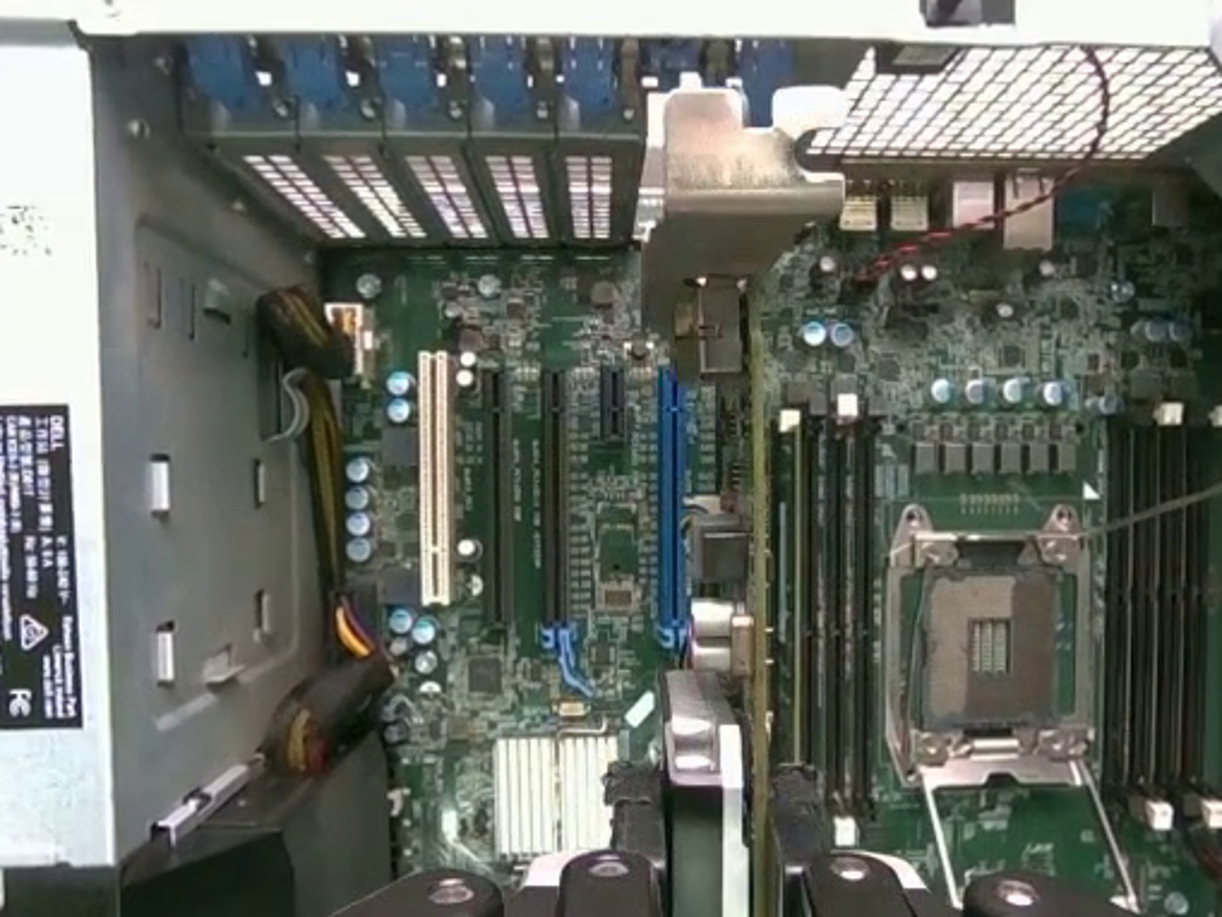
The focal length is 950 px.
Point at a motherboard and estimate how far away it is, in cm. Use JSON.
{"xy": [990, 435], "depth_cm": 34.1}
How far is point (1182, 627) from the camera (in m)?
0.35
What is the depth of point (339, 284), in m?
0.33
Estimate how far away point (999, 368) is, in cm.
34.1
